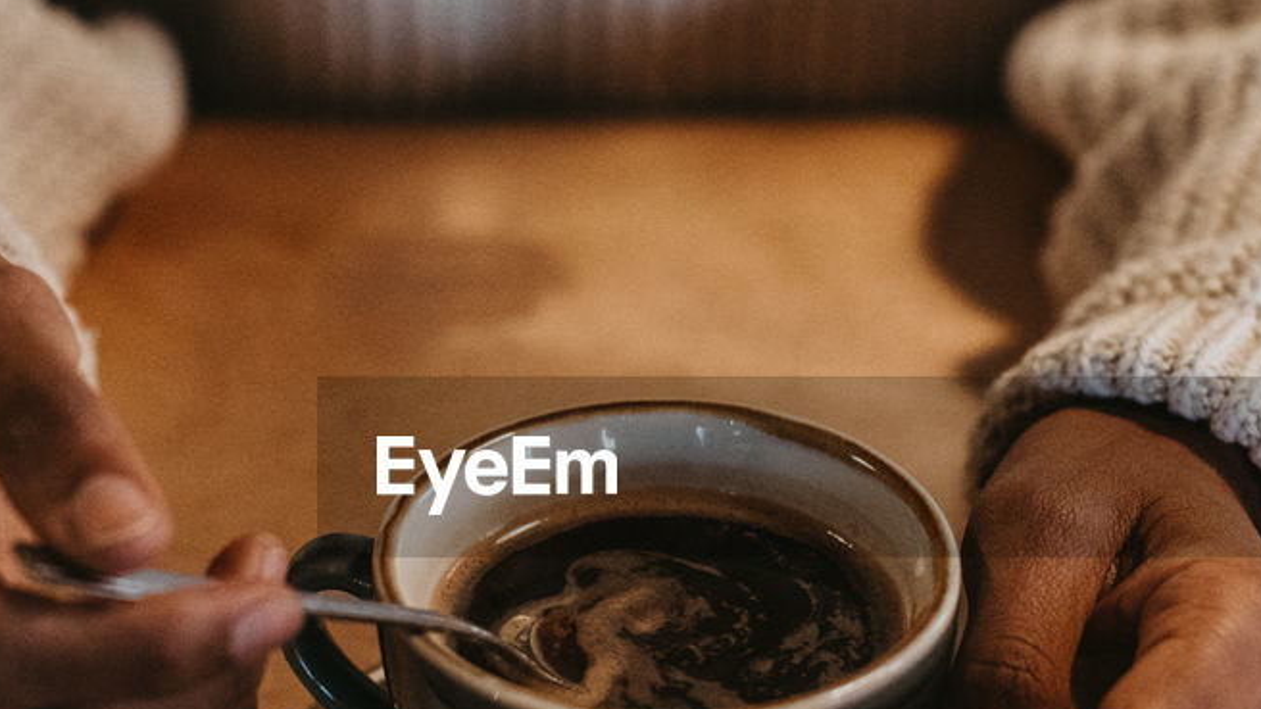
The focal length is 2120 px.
Quick one: depth of the metal spoon? 34.6 cm.
